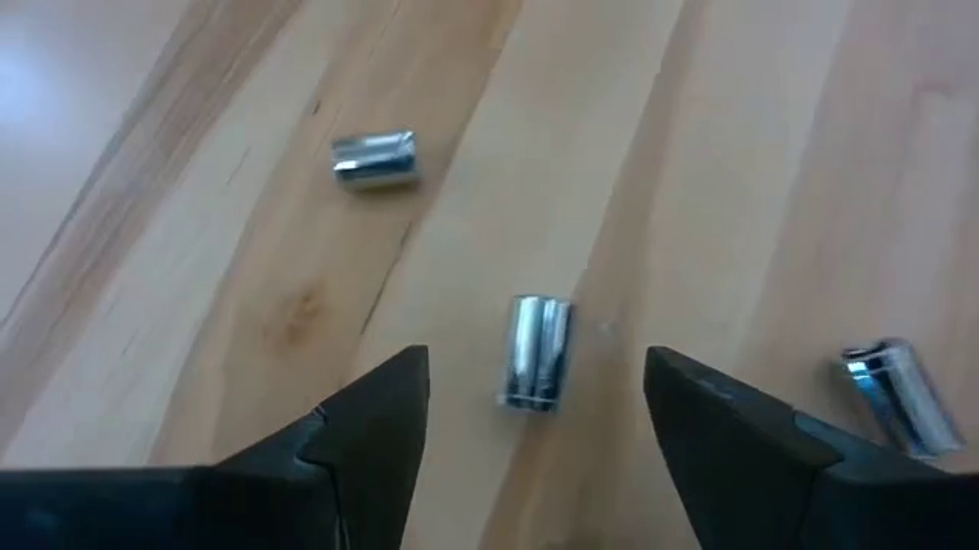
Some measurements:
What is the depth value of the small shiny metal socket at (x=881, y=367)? Along the camera's viewing axis, the small shiny metal socket at (x=881, y=367) is 118mm out.
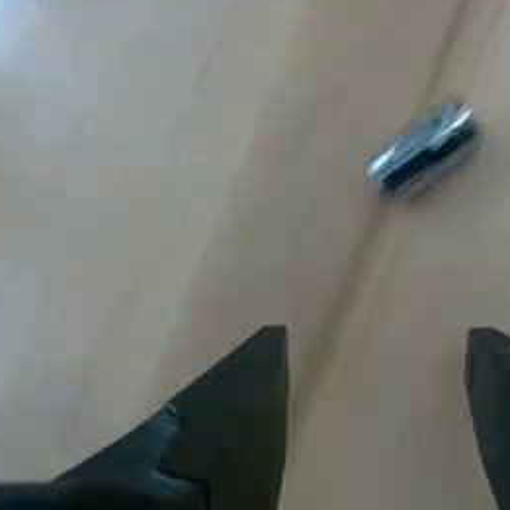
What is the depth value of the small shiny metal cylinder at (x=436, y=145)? Along the camera's viewing axis, the small shiny metal cylinder at (x=436, y=145) is 122mm out.
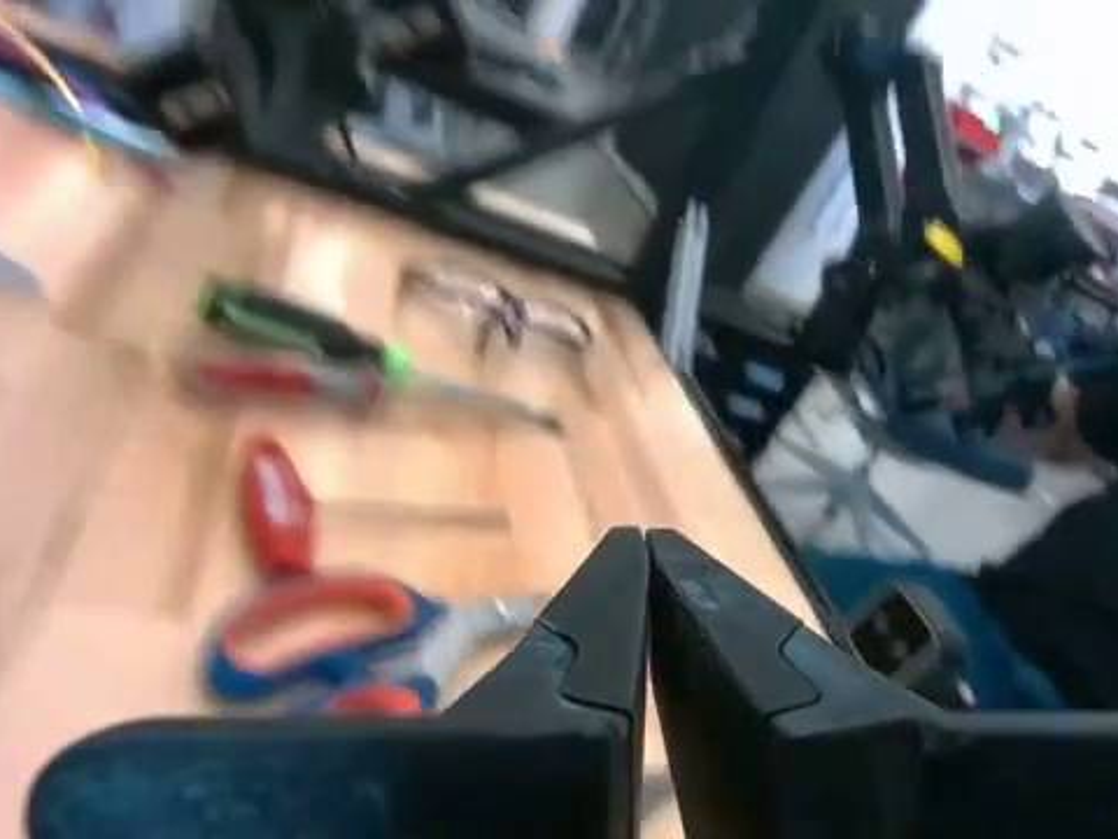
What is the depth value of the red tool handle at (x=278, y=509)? Along the camera's viewing axis, the red tool handle at (x=278, y=509) is 293mm out.
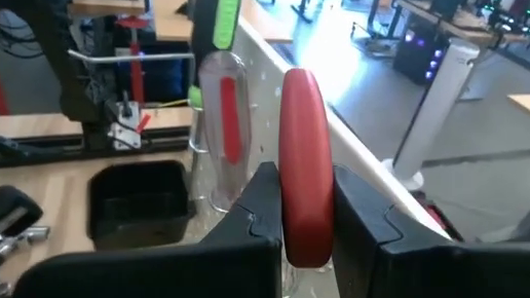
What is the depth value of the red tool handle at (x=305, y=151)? Along the camera's viewing axis, the red tool handle at (x=305, y=151) is 94mm out.
